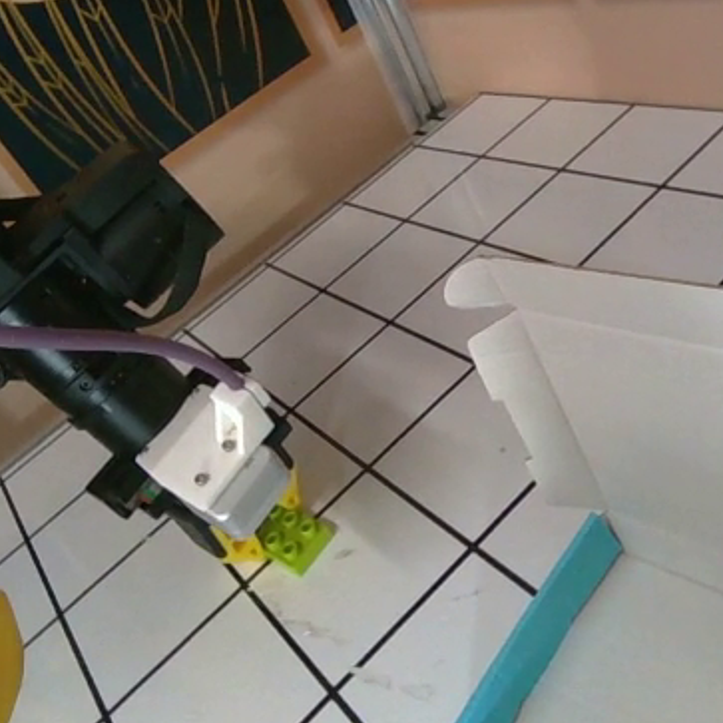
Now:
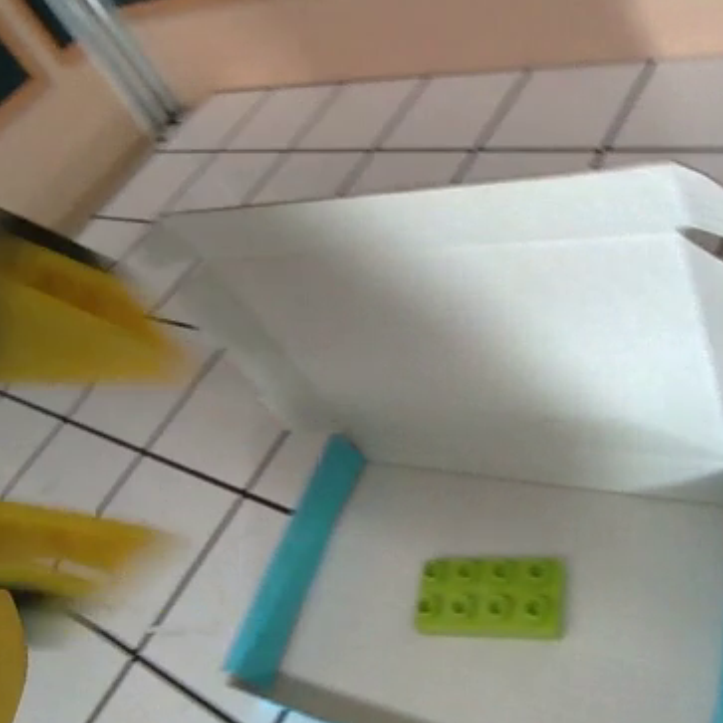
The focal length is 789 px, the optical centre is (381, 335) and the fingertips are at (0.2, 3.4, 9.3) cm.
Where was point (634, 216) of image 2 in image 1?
out of view
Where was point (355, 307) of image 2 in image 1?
[685, 402]
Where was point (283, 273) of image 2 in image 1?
[606, 345]
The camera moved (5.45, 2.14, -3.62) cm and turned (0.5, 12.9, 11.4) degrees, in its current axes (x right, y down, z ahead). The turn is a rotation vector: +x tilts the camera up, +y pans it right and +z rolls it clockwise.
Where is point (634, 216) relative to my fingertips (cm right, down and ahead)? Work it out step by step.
Same point in image 1: out of view, so can't triangulate
Depth: about 22.2 cm
Right of the camera = (x - centre x) * depth / focal length = (634 - 381) * 22.2 / 789 = 7.1 cm
Down from the camera = (y - centre y) * depth / focal length = (216 - 335) * 22.2 / 789 = -3.3 cm
From the fingertips = (right, down, depth) - fingertips = (7.1, -3.3, 22.2) - (0.2, 3.4, 9.3) = (6.9, -6.7, 12.9) cm
Between the fingers? no
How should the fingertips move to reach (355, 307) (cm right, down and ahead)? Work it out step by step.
Same point in image 1: (685, 402)
Lens distortion: small
Without the rotation = (685, 402) rotated by (-0.5, -12.9, -11.4) degrees = (503, 364)
Parallax in x = 503 - 355 = 148 px
Pixels from centre = 503 - 381 = 122 px
Depth = (focal length * move right - pixels from centre * move ahead) / parallax = (789 * 5.45 - 122 * (-3.62)) / 148 = (4300.05 - (-441.64)) / 148 = 4741.69 / 148 = 32.0 cm
Right of the camera = (x - centre x) * depth / focal length = (355 - 381) * 32.0 / 789 = -1.1 cm
Down from the camera = (y - centre y) * depth / focal length = (307 - 335) * 32.0 / 789 = -1.1 cm
From the fingertips = (right, down, depth) - fingertips = (-1.1, -1.1, 32.0) - (0.2, 3.4, 9.3) = (-1.3, -4.5, 22.7) cm
Between the fingers? no
